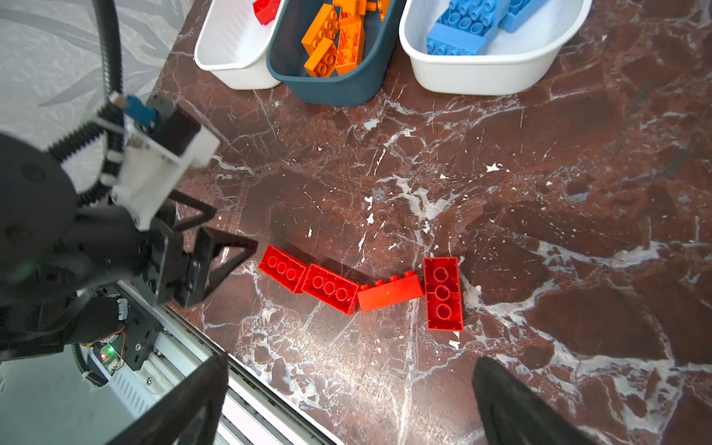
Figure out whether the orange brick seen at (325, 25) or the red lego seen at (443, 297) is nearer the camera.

The red lego, by the look of it.

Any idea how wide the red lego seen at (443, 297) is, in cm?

Close to 3.2 cm.

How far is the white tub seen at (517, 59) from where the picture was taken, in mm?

Roughly 221 mm.

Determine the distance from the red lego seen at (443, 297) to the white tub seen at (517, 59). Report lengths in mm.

Approximately 211 mm.

